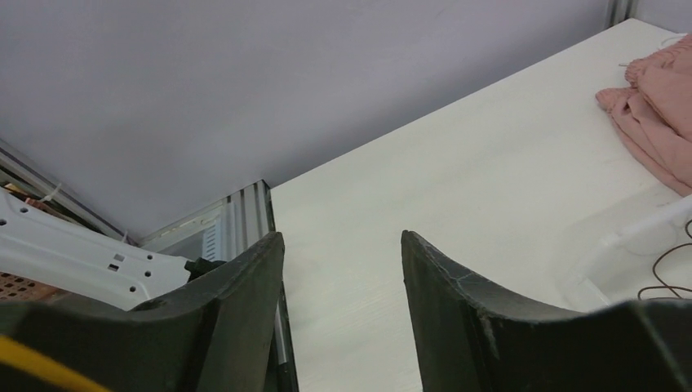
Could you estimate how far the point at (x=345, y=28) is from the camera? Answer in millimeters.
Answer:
544 millimeters
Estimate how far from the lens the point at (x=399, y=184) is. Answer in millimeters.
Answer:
551 millimeters
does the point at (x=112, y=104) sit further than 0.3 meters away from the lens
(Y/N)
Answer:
Y
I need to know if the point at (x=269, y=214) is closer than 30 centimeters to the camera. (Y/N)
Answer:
N
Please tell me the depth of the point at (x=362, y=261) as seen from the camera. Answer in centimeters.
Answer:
48.6 centimeters
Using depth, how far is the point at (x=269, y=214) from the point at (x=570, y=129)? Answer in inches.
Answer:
19.4 inches
